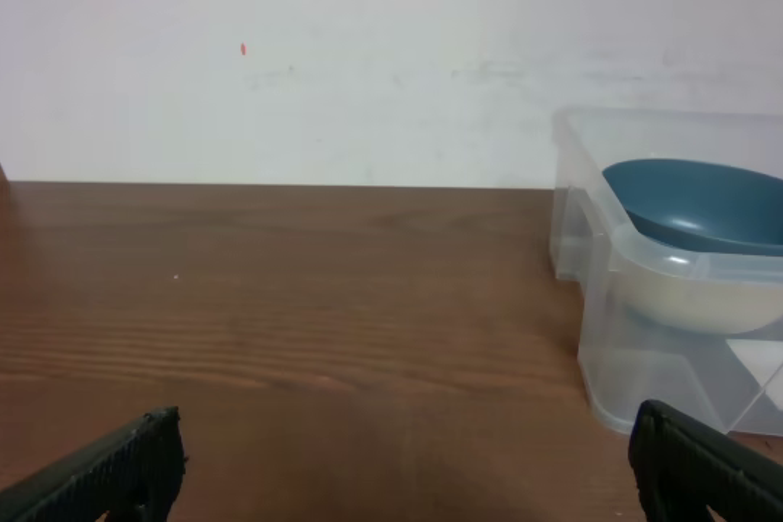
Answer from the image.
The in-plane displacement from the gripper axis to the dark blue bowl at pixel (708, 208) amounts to 0.282 meters to the right and 0.070 meters down.
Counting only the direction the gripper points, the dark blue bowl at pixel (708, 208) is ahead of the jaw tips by 0.332 meters.
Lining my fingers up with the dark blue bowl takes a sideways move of 0.282 meters to the right.
